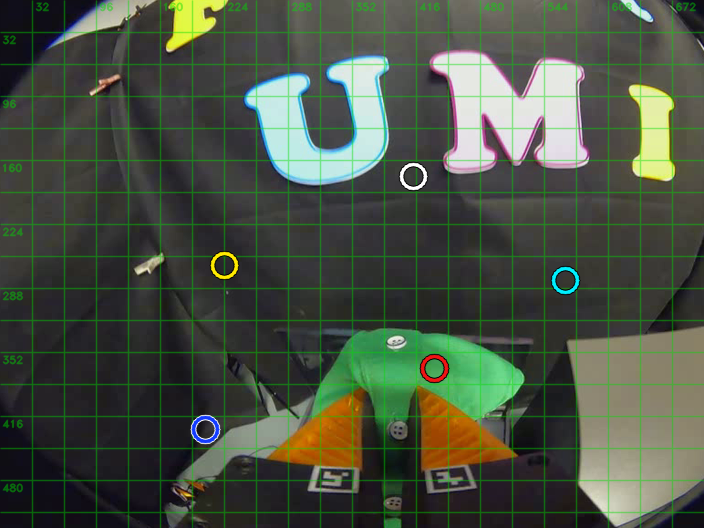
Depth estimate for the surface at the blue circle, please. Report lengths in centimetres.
116.9
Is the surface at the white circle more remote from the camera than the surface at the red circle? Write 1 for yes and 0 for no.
1
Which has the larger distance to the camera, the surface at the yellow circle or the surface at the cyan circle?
surface at the yellow circle
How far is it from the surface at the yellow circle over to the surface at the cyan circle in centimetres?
99.8
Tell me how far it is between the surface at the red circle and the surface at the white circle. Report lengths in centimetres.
56.1
